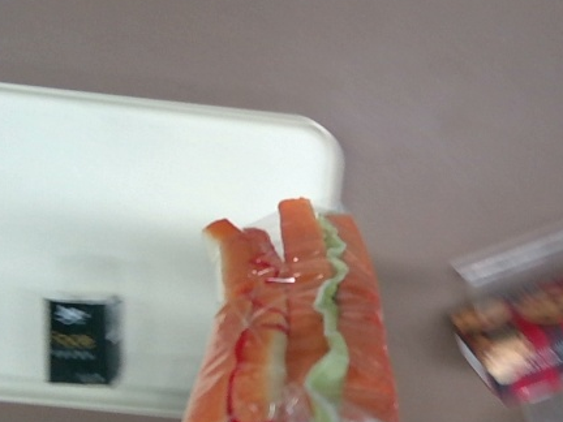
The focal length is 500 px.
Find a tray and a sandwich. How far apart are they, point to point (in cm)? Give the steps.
Tray: at (77, 205), depth ≈ 42.3 cm
Sandwich: at (291, 360), depth ≈ 11.0 cm
Gap across the image ≈ 21.9 cm
Depth gap = 42.3 − 11.0 = 31.3 cm
Distance = √(gap across the image² + depth gap²) = √(21.9² + 31.3²) = 38.2 cm
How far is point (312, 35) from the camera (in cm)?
41.7
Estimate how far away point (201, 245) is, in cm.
43.0
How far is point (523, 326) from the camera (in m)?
0.364
